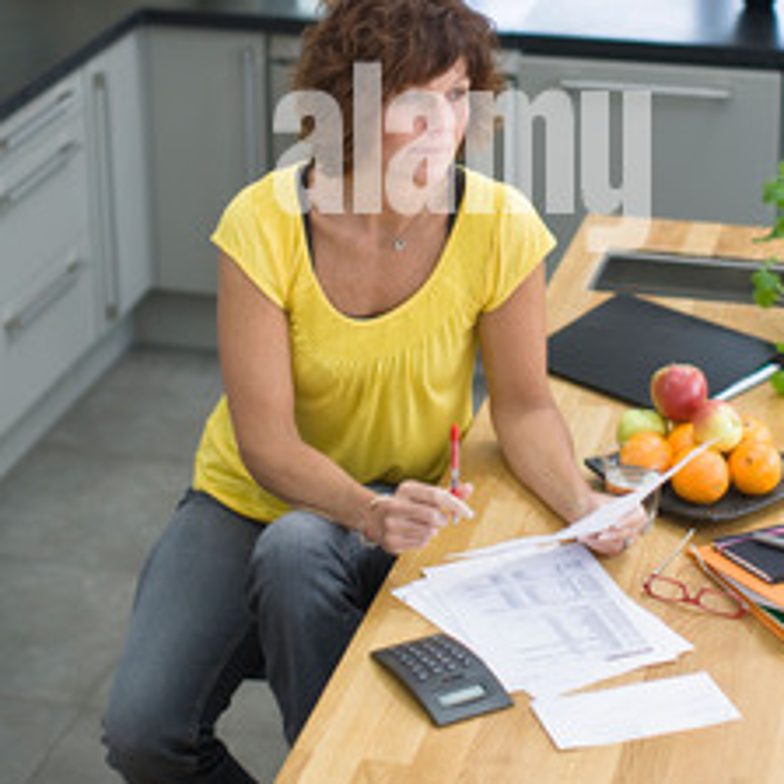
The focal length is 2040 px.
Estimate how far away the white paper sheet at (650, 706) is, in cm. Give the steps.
Opposite edges: (542, 727), (728, 697)
Real size: about 18.9 cm
Apparent size = sqrt((728 - 542)^2 + (727 - 697)^2) = 188 px
Depth = focal length * real size / apparent size = 2040 * 18.9 / 188 = 205.1 cm
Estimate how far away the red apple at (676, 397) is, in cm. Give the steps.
Opposite edges: (677, 364), (677, 424)
Real size: about 7.6 cm
Apparent size = 424 - 364 = 60 px
Depth = focal length * real size / apparent size = 2040 * 7.6 / 60 = 258.4 cm
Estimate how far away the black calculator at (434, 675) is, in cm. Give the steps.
Opposite edges: (373, 652), (512, 704)
Real size: about 15.1 cm
Apparent size = sqrt((512 - 373)^2 + (704 - 652)^2) = 148 px
Depth = focal length * real size / apparent size = 2040 * 15.1 / 148 = 208.1 cm
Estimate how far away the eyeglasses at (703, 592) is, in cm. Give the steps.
Opposite edges: (681, 540), (739, 618)
Real size: about 10.7 cm
Apparent size = sqrt((739 - 681)^2 + (618 - 540)^2) = 97 px
Depth = focal length * real size / apparent size = 2040 * 10.7 / 97 = 225.0 cm
